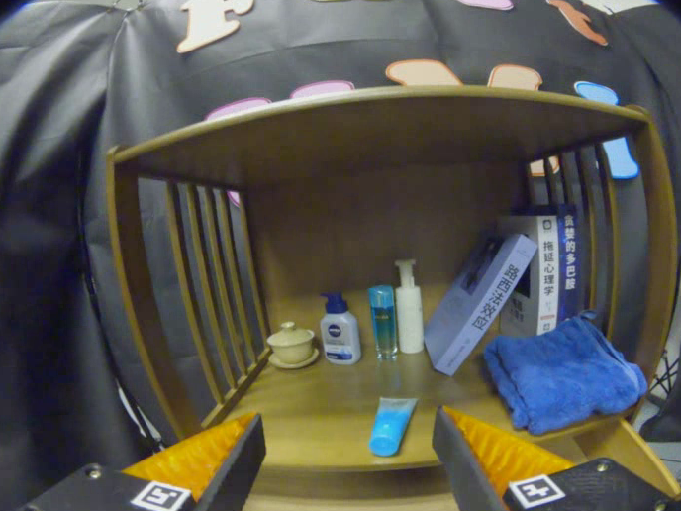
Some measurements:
Compare the spot at pixel (x=184, y=346) with the table at (x=324, y=419): which one is closer to the camera? Tell me briefly. -> The table at (x=324, y=419), I think.
Between the spot at pixel (x=488, y=451) and the spot at pixel (x=457, y=63), which is further from where the shot was taken? Answer in a sentence. -> I'd go with the spot at pixel (x=457, y=63).
Which is closer to the camera if you compare the spot at pixel (x=102, y=441) and the spot at pixel (x=251, y=109)? Answer in a sentence. -> That would be the spot at pixel (x=251, y=109).
